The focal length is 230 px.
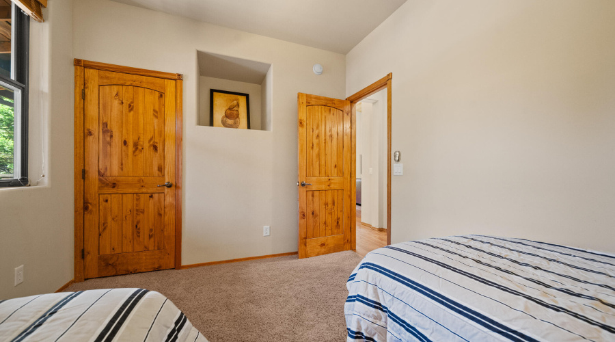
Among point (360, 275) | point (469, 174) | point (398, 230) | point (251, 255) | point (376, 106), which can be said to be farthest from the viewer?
point (376, 106)

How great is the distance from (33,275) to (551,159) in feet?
11.7

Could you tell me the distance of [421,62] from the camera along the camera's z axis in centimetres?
214

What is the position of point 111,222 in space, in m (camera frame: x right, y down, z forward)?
(-2.00, 0.53, 2.34)

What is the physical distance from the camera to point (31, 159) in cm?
182

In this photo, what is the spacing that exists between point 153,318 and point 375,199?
4.20 meters

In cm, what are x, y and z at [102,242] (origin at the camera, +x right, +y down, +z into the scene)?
(-206, 72, 231)

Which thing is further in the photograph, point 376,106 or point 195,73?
point 376,106

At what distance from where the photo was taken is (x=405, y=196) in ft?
7.54

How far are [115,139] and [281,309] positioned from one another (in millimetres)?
2341

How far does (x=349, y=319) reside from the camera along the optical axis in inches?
41.9

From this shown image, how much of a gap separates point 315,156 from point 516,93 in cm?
199

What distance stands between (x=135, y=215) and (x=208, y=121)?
4.83 ft

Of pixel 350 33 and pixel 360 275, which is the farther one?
pixel 350 33

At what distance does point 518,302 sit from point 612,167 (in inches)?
43.7

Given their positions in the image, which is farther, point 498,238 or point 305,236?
point 305,236

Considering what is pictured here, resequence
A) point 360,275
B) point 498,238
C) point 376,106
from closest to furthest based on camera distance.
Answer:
1. point 360,275
2. point 498,238
3. point 376,106

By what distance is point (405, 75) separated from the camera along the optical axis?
2.32 m

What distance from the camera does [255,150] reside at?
2.89m

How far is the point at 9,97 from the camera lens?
1.67 meters

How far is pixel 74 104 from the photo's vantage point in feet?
7.28

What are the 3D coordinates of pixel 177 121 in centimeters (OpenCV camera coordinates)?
(-145, -55, 255)

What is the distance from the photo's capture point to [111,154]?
2.35m
